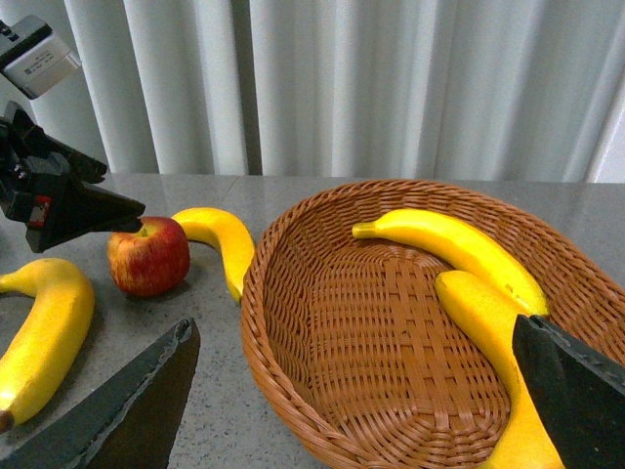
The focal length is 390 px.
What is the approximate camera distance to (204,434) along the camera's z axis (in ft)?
0.800

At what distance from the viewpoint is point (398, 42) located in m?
0.552

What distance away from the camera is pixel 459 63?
56.9 cm

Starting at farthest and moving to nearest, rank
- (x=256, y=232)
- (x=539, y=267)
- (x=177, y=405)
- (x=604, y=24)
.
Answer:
(x=604, y=24) > (x=256, y=232) > (x=539, y=267) > (x=177, y=405)

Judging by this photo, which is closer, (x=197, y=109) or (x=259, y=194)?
(x=259, y=194)

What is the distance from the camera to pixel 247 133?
2.037ft

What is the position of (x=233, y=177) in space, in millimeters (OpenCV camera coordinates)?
(-128, -100, 627)

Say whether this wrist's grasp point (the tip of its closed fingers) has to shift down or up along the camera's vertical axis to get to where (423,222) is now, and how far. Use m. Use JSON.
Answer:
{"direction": "up", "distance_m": 0.039}

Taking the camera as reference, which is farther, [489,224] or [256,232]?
[256,232]

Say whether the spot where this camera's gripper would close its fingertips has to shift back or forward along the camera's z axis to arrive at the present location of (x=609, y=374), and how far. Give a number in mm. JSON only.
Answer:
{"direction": "back", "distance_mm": 26}

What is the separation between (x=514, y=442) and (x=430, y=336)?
0.116 meters

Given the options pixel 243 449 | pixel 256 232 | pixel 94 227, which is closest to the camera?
pixel 243 449

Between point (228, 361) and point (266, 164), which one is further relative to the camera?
point (266, 164)

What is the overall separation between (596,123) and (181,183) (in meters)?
0.629

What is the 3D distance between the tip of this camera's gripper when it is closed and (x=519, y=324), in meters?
0.047

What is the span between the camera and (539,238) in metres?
0.336

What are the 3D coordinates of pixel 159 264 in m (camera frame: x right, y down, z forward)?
(-0.135, 0.022, 0.340)

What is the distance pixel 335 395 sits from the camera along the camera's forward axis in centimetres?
25.3

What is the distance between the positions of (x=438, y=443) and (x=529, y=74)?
53.7 cm

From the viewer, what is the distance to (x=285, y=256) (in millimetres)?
336

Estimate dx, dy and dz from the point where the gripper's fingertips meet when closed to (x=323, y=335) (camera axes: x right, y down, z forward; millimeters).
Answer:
(0, 52, 199)

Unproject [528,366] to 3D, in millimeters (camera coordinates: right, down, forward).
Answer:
(55, 32, 98)

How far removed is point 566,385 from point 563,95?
63.0 cm

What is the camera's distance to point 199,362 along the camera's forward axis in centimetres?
29.3

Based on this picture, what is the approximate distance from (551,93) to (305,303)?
0.514 m

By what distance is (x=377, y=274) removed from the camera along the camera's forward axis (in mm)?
369

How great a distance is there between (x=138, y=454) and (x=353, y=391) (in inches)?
7.89
